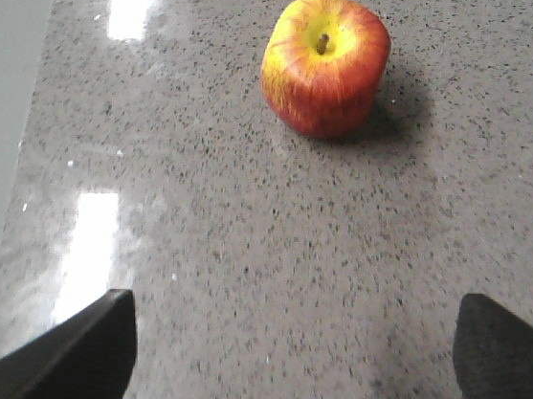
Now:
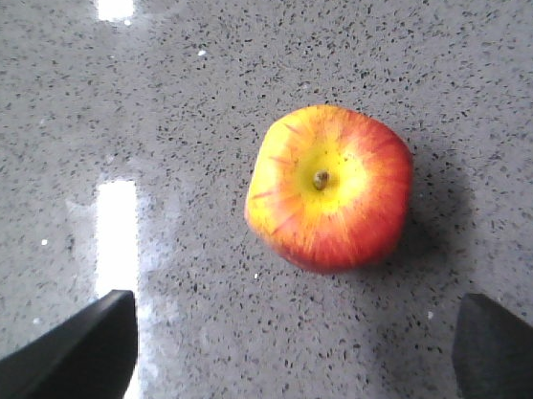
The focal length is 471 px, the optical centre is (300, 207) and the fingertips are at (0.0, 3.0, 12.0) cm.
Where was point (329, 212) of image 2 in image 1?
[326, 61]
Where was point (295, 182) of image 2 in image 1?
[304, 37]
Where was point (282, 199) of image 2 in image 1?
[293, 47]
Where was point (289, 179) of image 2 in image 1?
[300, 34]
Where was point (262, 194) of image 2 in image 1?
[279, 43]
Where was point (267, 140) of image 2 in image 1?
[287, 10]
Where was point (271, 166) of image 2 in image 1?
[287, 24]
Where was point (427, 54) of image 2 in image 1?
[409, 2]
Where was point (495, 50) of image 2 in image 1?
[460, 6]
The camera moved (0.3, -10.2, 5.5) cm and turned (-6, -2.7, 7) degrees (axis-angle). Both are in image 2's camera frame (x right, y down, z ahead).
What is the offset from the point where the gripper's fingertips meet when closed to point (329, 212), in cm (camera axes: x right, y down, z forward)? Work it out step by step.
In image 1: (326, 61)
Lens distortion: small
Without the rotation = (326, 61) rotated by (6, 2.7, -7) degrees = (328, 1)
Disparity in y = 1 - 212 = -211 px
Pixels from centre = 1 - 207 = -206 px
Depth = (focal length × move down - pixels from centre × move ahead) / disparity = (471 × (-10.2) - (-206) × 5.5) / (-211) = (-4804.2 - (-1133)) / (-211) = -3671.2 / (-211) = 17.4 cm
Right of the camera = (x - centre x) × depth / focal length = (329 - 300) × 17.4 / 471 = 1.1 cm
Down from the camera = (y - centre y) × depth / focal length = (212 - 207) × 17.4 / 471 = 0.2 cm
Offset = (right, down, depth) - fingertips = (1.1, 0.2, 17.4) - (0.0, 3.0, 12.0) = (1.1, -2.8, 5.4) cm
Between the fingers? no
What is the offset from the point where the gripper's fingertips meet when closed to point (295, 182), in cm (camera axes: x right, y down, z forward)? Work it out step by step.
In image 1: (304, 37)
Lens distortion: small
Without the rotation = (304, 37) rotated by (6, 2.7, -7) degrees = (302, -22)
Disparity in y = -22 - 182 = -204 px
Pixels from centre = -22 - 207 = -229 px
Depth = (focal length × move down - pixels from centre × move ahead) / disparity = (471 × (-10.2) - (-229) × 5.5) / (-204) = (-4804.2 - (-1259.5)) / (-204) = -3544.7 / (-204) = 17.4 cm
Right of the camera = (x - centre x) × depth / focal length = (295 - 300) × 17.4 / 471 = -0.2 cm
Down from the camera = (y - centre y) × depth / focal length = (182 - 207) × 17.4 / 471 = -0.9 cm
Offset = (right, down, depth) - fingertips = (-0.2, -0.9, 17.4) - (0.0, 3.0, 12.0) = (-0.2, -3.9, 5.4) cm
Between the fingers? no
